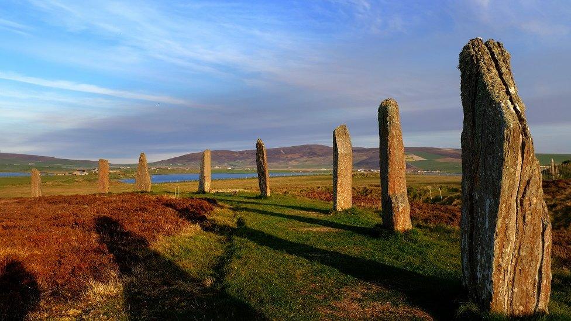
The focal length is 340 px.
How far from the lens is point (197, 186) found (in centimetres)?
4603

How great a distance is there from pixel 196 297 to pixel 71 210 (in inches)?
462

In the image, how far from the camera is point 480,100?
612cm

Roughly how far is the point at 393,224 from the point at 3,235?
12959 millimetres

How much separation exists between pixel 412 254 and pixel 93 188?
146 feet

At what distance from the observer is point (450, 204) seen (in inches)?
1024

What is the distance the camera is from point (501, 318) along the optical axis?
5352 millimetres

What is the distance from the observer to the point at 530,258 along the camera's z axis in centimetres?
541

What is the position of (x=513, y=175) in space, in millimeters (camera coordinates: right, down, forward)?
(3583, 229, 5355)

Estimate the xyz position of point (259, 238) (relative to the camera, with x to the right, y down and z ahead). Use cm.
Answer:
(-94, 284, 1239)

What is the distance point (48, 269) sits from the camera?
8062mm

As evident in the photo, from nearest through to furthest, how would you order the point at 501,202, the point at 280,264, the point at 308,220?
1. the point at 501,202
2. the point at 280,264
3. the point at 308,220

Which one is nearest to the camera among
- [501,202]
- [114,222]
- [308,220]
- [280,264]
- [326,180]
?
[501,202]

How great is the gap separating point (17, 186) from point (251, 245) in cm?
5406

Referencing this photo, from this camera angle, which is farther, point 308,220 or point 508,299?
point 308,220

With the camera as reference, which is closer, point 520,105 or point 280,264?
point 520,105

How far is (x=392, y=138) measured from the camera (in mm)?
13234

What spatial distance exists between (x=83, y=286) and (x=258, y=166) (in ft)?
65.4

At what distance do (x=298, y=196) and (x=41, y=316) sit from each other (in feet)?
79.7

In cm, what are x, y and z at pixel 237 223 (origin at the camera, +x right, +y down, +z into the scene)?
(-216, 284, 1550)

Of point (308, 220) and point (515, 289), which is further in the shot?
point (308, 220)

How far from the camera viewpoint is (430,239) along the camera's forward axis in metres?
12.1

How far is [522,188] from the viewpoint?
542cm
